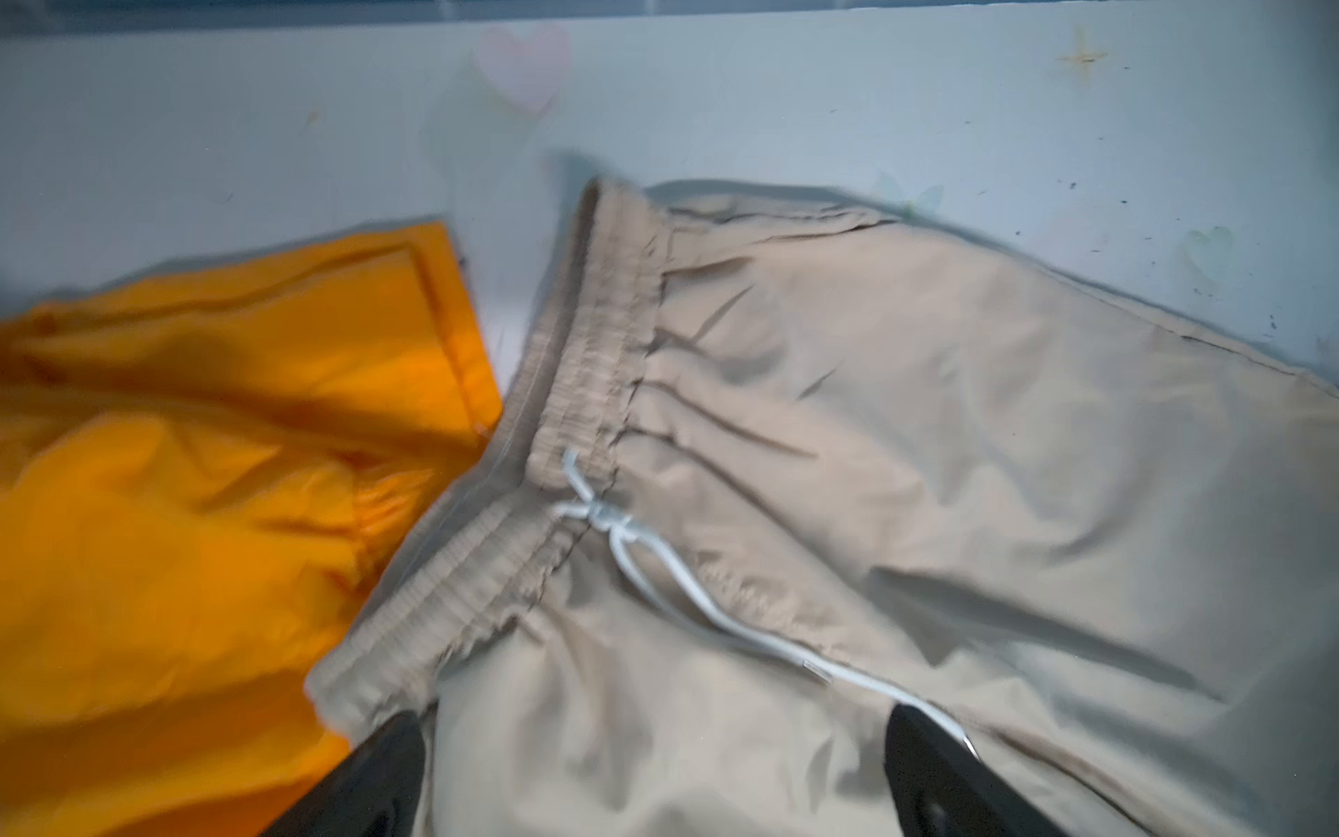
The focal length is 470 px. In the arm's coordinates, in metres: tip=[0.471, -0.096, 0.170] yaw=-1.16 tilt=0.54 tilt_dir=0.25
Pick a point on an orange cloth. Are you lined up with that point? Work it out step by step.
Orange cloth: pixel (182, 471)
Going straight down, the gripper lands at: (621, 571)
Error right in the picture: about -0.178 m
Error up in the picture: about 0.050 m
Picture right, in the arm's axes = (cos(yaw), sin(yaw)) = (cos(-1.16), sin(-1.16)) = (0.399, -0.917)
Picture up, in the arm's axes = (-sin(yaw), cos(yaw)) = (0.917, 0.399)
Move = error right * picture right + error up * picture up = -0.178 * (0.399, -0.917) + 0.050 * (0.917, 0.399) = (-0.025, 0.183) m
Goal = tip + move = (0.471, -0.096) + (-0.025, 0.183) = (0.446, 0.087) m
Distance to move = sqrt((-0.025)^2 + 0.183^2) = 0.185 m
Lined up (within 0.02 m)? 0.185 >= 0.02, so no
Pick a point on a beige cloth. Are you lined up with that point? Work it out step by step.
Beige cloth: pixel (905, 434)
Going straight down, the gripper lands at: (621, 571)
Error right in the picture: about 0.166 m
Error up in the picture: about 0.071 m
Picture right, in the arm's axes = (cos(yaw), sin(yaw)) = (cos(-1.16), sin(-1.16)) = (0.399, -0.917)
Picture up, in the arm's axes = (-sin(yaw), cos(yaw)) = (0.917, 0.399)
Move = error right * picture right + error up * picture up = 0.166 * (0.399, -0.917) + 0.071 * (0.917, 0.399) = (0.131, -0.124) m
Goal = tip + move = (0.471, -0.096) + (0.131, -0.124) = (0.602, -0.220) m
Distance to move = sqrt(0.131^2 + (-0.124)^2) = 0.180 m
Lined up (within 0.02 m)? 0.180 >= 0.02, so no
